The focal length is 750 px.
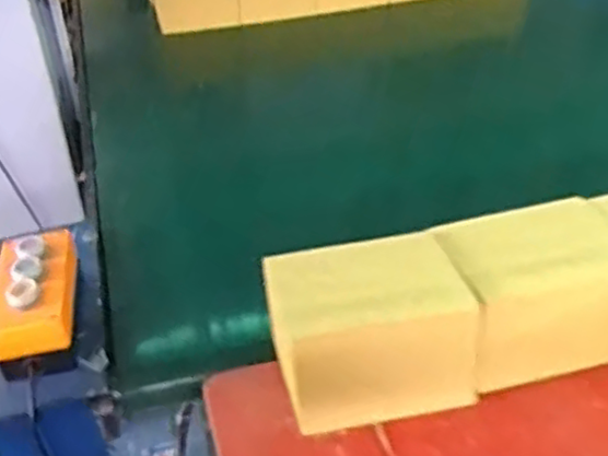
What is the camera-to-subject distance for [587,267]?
665 millimetres

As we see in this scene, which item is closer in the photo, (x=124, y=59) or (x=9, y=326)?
(x=9, y=326)

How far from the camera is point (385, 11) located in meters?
1.524

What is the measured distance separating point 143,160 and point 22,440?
18.90 inches

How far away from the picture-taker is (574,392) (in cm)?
69.1

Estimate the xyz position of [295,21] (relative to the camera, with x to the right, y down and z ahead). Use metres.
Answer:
(-0.017, -0.405, 1.472)

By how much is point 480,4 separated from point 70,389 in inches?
47.71

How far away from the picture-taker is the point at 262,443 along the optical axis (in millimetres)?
653

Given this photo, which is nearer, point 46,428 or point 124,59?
point 46,428

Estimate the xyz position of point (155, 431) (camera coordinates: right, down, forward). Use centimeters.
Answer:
(-24.3, 33.4, 121.5)

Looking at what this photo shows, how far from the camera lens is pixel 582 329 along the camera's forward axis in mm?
680

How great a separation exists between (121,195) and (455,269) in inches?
19.86

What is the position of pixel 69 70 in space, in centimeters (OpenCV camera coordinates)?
(-43.9, -29.5, 138.0)

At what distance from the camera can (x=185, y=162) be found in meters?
1.090

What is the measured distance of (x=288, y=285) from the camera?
0.668 metres

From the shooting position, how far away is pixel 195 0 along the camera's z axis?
150.0cm

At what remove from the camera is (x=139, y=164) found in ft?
3.419

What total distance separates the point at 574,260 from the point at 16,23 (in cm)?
110.1

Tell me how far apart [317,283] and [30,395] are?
287mm
